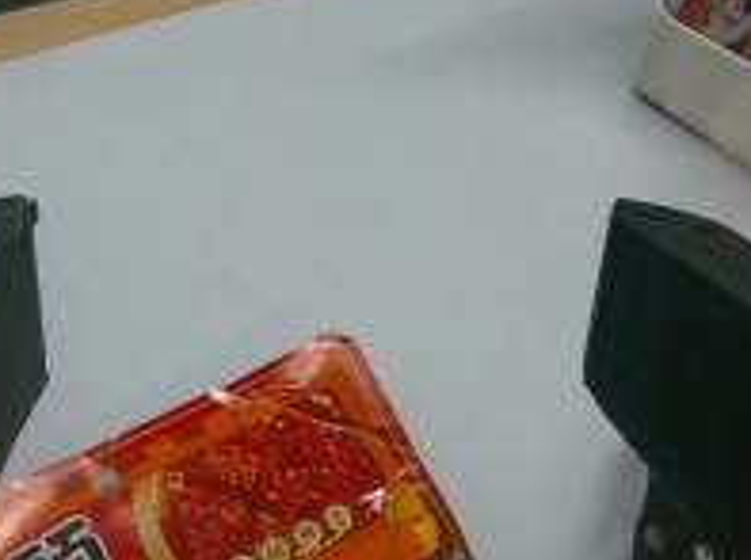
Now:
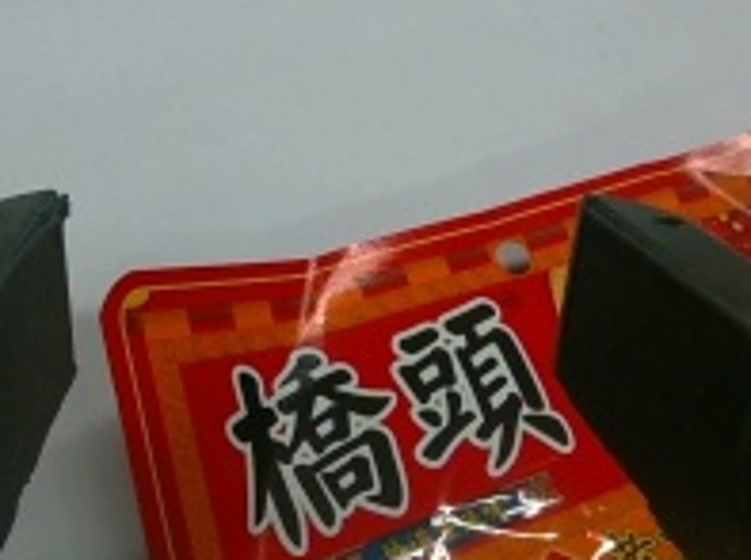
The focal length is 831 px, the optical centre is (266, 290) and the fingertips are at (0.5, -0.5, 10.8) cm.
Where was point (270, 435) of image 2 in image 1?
out of view
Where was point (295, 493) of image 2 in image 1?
out of view
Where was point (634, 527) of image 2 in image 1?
out of view
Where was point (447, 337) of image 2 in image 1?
[47, 548]
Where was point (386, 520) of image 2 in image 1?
out of view
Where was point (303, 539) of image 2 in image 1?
out of view
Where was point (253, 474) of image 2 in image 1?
out of view
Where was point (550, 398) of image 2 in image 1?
out of view
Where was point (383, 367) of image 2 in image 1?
out of view
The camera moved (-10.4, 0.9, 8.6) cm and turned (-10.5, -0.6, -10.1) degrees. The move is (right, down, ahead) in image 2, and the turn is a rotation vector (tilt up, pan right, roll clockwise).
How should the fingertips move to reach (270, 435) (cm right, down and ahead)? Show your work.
Same point in image 1: out of view, so can't triangulate
Depth ≈ 14.2 cm
Right of the camera = (x - centre x) · depth / focal length = (270 - 266) · 14.2 / 831 = 0.1 cm
Down from the camera = (y - centre y) · depth / focal length = (435 - 290) · 14.2 / 831 = 2.5 cm
From the fingertips = (right, down, depth) - fingertips = (0.1, 2.5, 14.2) - (0.5, -0.5, 10.8) = (-0.4, 3.0, 3.4) cm
Between the fingers? no
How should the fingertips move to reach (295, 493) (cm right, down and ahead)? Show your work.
Same point in image 1: out of view, so can't triangulate
Depth ≈ 14.0 cm
Right of the camera = (x - centre x) · depth / focal length = (295 - 266) · 14.0 / 831 = 0.5 cm
Down from the camera = (y - centre y) · depth / focal length = (493 - 290) · 14.0 / 831 = 3.4 cm
From the fingertips = (right, down, depth) - fingertips = (0.5, 3.4, 14.0) - (0.5, -0.5, 10.8) = (0.0, 3.9, 3.2) cm
Between the fingers? no
